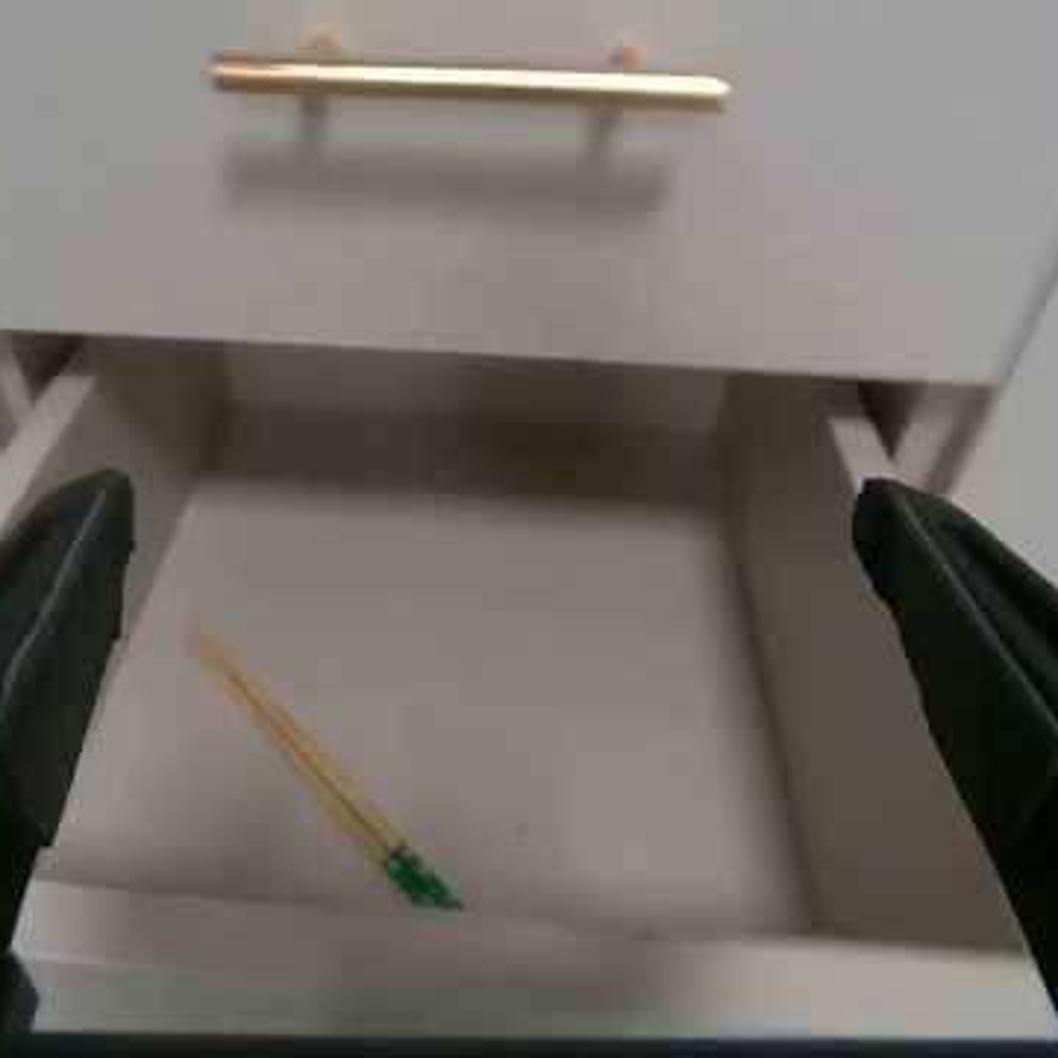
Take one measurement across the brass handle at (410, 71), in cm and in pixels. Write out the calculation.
Physical size ~ 14.0 cm
Edges: (212, 68), (715, 78)
Apparent size = sqrt((715 - 212)**2 + (78 - 68)**2) = 503 px
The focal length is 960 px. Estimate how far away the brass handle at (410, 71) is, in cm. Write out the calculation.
Depth = focal length * physical size / apparent size = 960 * 14.0 / 503 = 26.7 cm
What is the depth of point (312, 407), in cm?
56.8
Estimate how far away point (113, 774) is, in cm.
40.8
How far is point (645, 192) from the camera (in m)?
0.304
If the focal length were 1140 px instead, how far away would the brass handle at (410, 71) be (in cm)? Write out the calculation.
Depth = focal length * physical size / apparent size = 1140 * 14.0 / 503 = 31.7 cm
